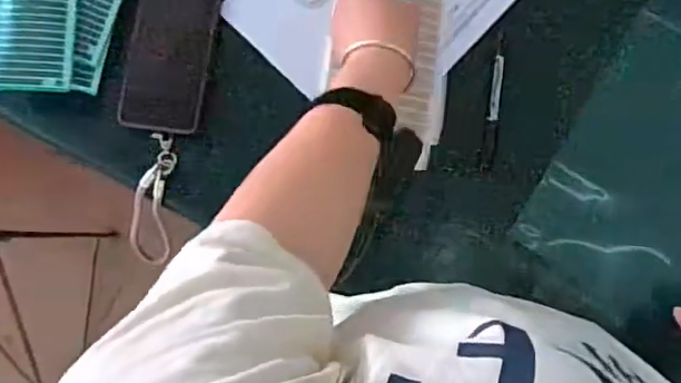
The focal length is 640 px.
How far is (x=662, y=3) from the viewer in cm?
61.3

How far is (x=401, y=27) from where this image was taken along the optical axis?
55.8 cm

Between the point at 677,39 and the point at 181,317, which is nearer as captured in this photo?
the point at 181,317

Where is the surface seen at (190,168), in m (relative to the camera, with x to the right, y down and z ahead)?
(-0.147, -0.022, 0.647)

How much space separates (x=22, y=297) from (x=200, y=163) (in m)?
0.644

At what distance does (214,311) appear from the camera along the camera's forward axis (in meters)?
0.310

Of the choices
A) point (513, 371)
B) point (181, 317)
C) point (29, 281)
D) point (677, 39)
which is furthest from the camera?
point (29, 281)

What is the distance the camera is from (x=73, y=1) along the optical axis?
2.092 ft

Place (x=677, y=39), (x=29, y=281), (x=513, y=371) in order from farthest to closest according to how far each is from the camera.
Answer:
1. (x=29, y=281)
2. (x=677, y=39)
3. (x=513, y=371)

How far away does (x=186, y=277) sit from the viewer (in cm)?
34.1

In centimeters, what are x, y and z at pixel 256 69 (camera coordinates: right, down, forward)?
(-8.3, -12.2, 65.6)

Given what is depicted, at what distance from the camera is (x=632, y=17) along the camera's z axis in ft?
2.038

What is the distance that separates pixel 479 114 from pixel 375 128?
18.7 centimetres

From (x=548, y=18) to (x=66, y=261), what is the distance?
0.950 metres

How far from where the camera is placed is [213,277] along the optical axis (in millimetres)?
339

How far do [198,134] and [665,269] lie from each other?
1.621ft

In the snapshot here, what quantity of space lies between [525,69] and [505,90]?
29mm

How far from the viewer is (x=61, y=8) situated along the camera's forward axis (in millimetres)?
659

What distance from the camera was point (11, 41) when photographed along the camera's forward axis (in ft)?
2.100

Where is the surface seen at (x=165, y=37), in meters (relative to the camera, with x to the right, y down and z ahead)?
(-0.170, -0.150, 0.646)

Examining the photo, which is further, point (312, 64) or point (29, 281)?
point (29, 281)

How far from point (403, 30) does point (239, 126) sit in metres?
0.196

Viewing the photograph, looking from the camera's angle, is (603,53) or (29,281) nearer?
(603,53)
